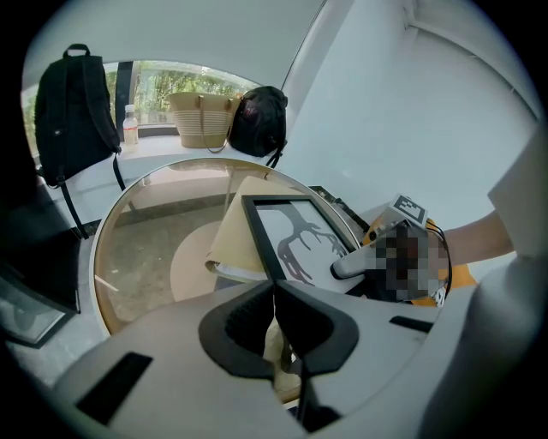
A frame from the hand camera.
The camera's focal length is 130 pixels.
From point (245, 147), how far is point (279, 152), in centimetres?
22.5
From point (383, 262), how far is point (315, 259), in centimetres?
8.3
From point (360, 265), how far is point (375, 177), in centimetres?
168.5
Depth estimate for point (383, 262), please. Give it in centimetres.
11.8
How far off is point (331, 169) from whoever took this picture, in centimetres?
153.0
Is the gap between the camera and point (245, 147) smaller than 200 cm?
Yes
